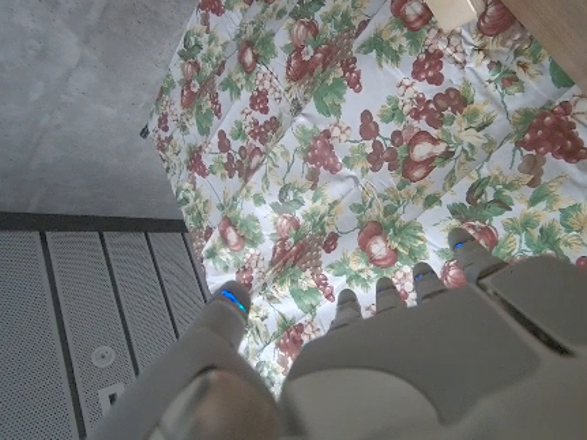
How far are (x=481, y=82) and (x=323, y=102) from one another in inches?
12.10

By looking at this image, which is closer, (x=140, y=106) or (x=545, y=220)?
(x=545, y=220)

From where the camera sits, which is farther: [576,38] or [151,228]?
[151,228]

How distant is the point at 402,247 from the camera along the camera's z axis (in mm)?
530

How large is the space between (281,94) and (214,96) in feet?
0.759

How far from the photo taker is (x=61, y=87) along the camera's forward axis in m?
1.008

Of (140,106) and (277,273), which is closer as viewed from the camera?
(277,273)

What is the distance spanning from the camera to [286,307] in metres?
0.721

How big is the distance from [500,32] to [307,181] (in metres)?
0.441

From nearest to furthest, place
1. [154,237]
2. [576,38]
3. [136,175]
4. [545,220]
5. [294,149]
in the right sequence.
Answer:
[576,38], [545,220], [294,149], [136,175], [154,237]

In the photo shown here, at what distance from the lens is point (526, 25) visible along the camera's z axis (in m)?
0.437

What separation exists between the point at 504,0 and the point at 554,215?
1.074ft

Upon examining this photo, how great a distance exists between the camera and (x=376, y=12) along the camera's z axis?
0.605m

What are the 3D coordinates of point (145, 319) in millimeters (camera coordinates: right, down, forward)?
(-661, 415, 1455)

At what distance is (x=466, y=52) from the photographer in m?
0.504

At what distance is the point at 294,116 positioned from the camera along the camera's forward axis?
700 mm

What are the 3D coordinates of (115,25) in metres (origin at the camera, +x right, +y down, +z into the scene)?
(-0.486, -0.495, 0.916)

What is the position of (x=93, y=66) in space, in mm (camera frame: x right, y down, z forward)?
(-586, -420, 989)

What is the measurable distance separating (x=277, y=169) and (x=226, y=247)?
24.9 centimetres

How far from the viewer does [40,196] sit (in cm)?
134.0

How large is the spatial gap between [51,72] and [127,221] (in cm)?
82.6

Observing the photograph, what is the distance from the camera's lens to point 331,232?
649mm

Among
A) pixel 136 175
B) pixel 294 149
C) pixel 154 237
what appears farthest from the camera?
pixel 154 237
